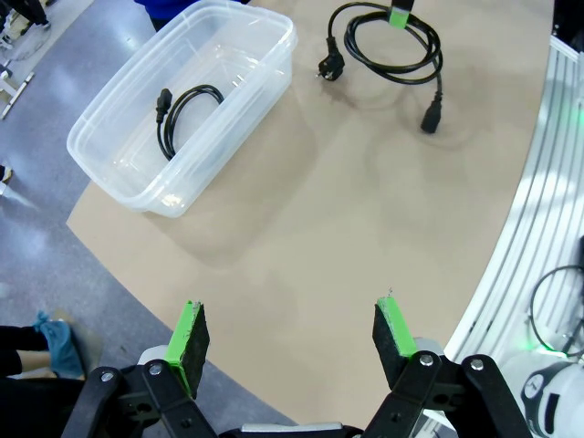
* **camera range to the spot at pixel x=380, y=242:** 41.2cm.
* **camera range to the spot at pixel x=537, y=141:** 56.2cm.
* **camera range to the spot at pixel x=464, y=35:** 49.0cm.
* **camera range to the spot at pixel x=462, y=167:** 42.3cm.
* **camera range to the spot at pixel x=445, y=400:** 9.7cm.
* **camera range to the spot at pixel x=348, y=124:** 46.4cm.
